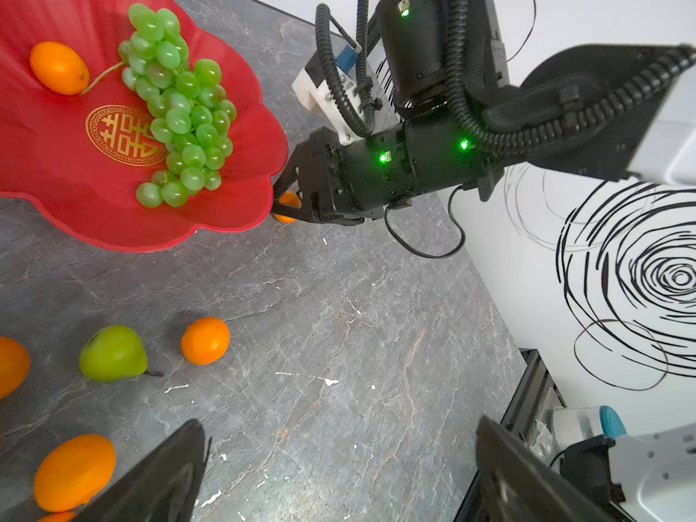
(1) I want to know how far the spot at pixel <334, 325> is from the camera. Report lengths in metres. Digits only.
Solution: 0.315
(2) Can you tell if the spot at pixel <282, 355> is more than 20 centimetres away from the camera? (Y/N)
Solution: Y
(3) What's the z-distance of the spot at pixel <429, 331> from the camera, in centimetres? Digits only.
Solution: 41.2
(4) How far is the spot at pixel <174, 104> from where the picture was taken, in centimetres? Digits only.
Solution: 24.7
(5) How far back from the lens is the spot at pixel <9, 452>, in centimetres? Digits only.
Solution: 15.2
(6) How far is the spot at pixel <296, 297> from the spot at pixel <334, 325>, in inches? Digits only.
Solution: 2.0
